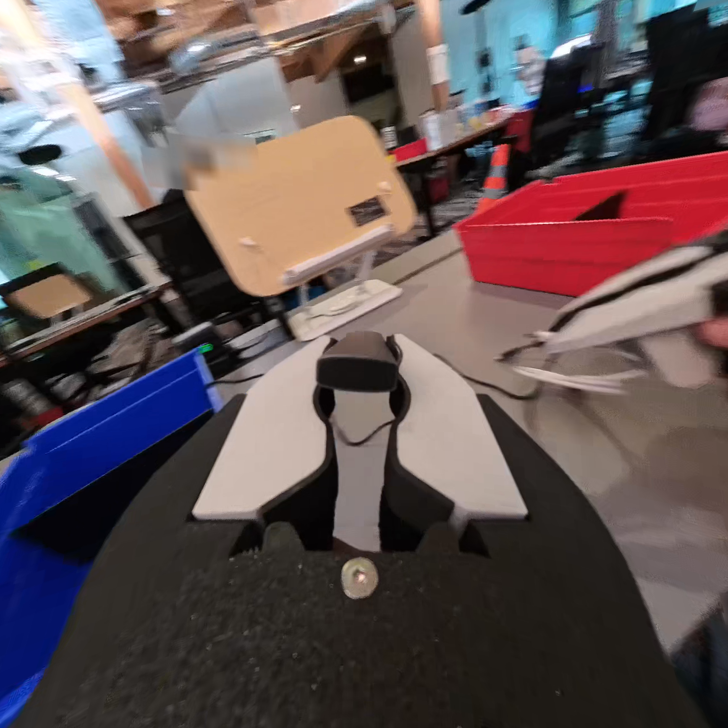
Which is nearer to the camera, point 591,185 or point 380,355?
point 380,355

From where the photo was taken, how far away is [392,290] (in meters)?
0.640

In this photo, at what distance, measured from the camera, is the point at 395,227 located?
0.556 m

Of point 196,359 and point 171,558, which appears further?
point 196,359

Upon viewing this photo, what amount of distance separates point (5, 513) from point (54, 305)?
105.04 inches

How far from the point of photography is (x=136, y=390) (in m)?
0.409

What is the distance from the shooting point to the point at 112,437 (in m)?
0.406

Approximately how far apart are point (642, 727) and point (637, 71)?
492.3 cm

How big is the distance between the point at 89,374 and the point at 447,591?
337.5 centimetres

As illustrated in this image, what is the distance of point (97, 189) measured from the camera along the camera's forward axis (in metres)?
4.781

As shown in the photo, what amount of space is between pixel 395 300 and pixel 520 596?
1.924 feet

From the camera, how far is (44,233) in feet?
14.953

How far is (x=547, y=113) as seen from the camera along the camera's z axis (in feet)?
7.677

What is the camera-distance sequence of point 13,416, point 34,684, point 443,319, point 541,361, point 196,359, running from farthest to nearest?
point 13,416
point 443,319
point 196,359
point 541,361
point 34,684

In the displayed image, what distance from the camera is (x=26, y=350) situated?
1.869 m

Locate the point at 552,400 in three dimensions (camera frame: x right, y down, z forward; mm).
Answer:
(178, 33, 289)

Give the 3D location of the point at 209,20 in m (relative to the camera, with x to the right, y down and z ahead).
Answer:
(-2.030, -4.547, 4.068)

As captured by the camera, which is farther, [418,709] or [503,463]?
[503,463]

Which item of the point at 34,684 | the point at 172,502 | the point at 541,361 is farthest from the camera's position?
the point at 541,361

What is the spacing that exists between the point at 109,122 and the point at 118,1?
1474 mm

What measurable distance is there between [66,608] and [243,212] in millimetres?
517

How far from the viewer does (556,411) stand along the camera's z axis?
0.913 feet

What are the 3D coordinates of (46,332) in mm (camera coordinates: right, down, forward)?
(-2193, -224, 2135)
